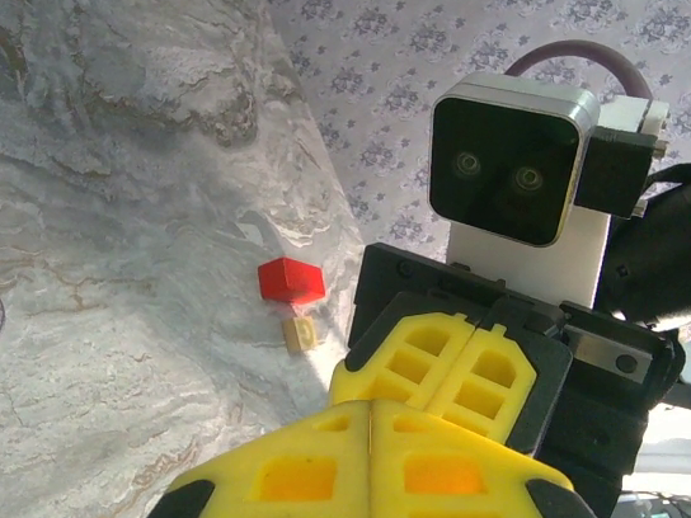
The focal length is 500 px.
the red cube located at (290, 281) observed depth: 433 mm
